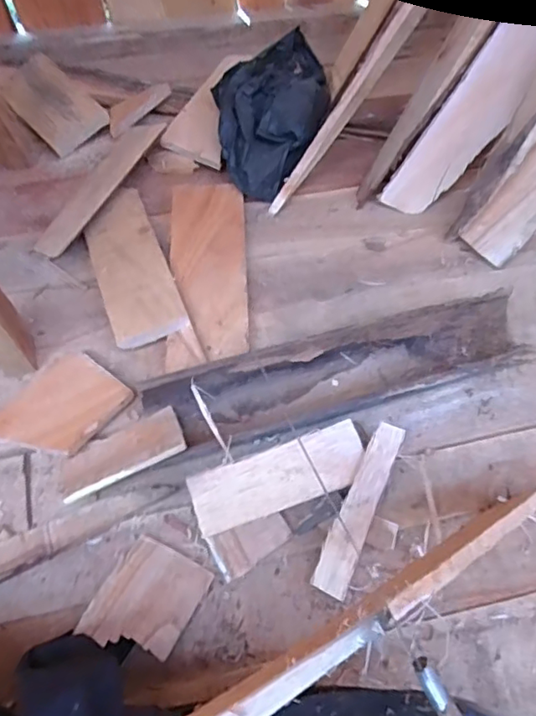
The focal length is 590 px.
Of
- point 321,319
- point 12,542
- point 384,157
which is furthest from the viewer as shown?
point 384,157

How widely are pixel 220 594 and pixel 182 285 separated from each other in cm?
35.4

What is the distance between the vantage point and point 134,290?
2.288ft

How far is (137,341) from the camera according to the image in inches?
26.29

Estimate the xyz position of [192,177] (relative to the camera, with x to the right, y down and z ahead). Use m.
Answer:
(-0.105, -0.251, 0.820)

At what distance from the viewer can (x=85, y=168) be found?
2.766 feet

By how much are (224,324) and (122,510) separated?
24.0cm

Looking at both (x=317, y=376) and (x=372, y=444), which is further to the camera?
(x=317, y=376)

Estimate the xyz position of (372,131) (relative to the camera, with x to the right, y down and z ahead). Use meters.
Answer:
(0.154, -0.335, 0.871)

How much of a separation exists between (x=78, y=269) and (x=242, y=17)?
0.55m

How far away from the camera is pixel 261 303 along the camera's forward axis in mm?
730

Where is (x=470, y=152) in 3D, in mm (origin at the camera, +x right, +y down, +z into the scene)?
(262, -266, 763)

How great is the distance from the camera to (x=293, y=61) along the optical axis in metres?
0.85

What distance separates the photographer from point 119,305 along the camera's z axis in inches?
27.45

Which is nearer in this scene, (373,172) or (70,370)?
(70,370)

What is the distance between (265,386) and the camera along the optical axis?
64.3 cm

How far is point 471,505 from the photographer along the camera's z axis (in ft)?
1.96

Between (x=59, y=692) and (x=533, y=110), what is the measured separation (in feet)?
2.35

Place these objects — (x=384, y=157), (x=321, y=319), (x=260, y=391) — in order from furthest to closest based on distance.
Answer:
(x=384, y=157), (x=321, y=319), (x=260, y=391)

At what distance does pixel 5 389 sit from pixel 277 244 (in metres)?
0.38

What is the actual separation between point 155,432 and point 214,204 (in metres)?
0.33

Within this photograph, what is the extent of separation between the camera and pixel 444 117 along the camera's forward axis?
2.388ft

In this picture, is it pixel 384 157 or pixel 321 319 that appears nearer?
pixel 321 319
